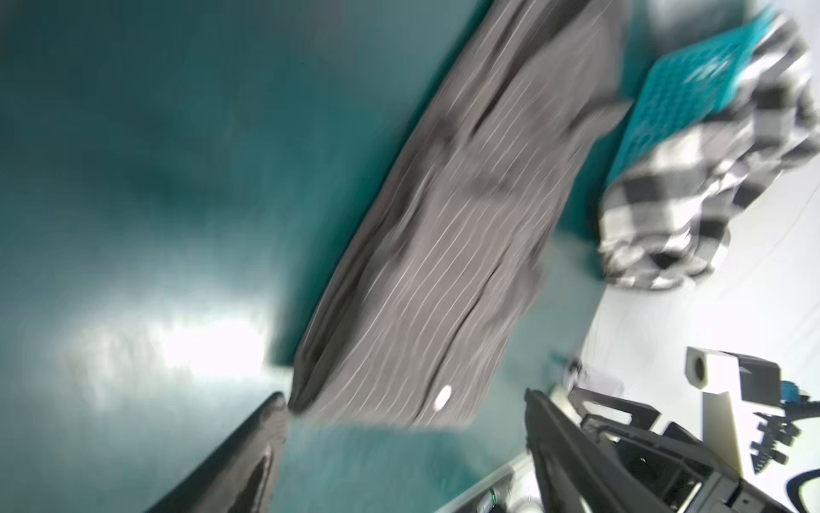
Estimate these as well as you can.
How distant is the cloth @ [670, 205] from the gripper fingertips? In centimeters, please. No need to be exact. The separation between the fingertips and the cloth @ [670, 205] measures 41 centimetres.
